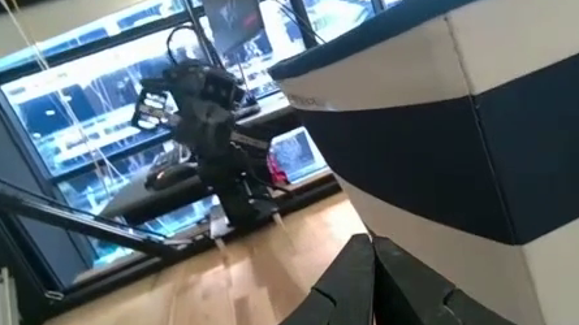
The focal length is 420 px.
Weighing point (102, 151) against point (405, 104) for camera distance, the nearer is point (405, 104).
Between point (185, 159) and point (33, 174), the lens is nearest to point (185, 159).
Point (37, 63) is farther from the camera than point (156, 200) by 2.6 metres.
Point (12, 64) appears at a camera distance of 3.6 metres.
